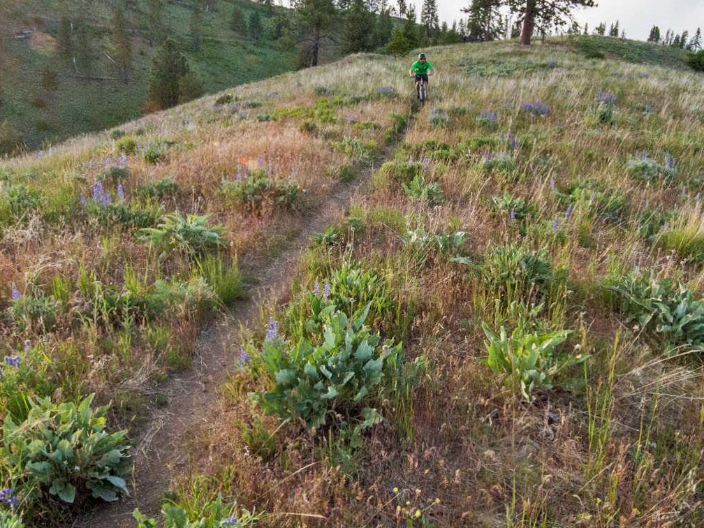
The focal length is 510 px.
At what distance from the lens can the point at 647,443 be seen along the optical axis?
2.70 meters

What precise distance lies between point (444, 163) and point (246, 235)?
3858 millimetres

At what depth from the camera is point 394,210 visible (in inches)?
245

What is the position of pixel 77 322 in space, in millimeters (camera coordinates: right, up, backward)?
(-2114, -445, -4299)

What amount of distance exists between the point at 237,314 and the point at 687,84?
22.6 metres

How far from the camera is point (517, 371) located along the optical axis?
3.16m

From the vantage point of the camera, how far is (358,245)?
5.50 m

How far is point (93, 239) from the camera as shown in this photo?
5.79 meters

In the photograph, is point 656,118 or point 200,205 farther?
point 656,118

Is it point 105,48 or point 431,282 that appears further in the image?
point 105,48

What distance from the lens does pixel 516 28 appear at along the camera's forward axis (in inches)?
1548

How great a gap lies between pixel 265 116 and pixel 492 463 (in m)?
13.7

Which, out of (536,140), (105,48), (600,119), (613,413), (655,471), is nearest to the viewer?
(655,471)

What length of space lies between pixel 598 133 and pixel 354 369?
9033 millimetres

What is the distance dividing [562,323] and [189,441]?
268cm

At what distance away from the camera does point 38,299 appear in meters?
4.30

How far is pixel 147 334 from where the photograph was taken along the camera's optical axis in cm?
412

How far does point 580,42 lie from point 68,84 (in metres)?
67.2

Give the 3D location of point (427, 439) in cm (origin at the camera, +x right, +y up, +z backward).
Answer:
(46, -100, -291)

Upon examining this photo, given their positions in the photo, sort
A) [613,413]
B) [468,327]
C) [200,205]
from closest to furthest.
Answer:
[613,413]
[468,327]
[200,205]

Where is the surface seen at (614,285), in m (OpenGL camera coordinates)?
(2.30, -0.18, -4.16)

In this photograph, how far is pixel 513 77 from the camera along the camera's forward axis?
64.0ft

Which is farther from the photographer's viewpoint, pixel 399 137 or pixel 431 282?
pixel 399 137
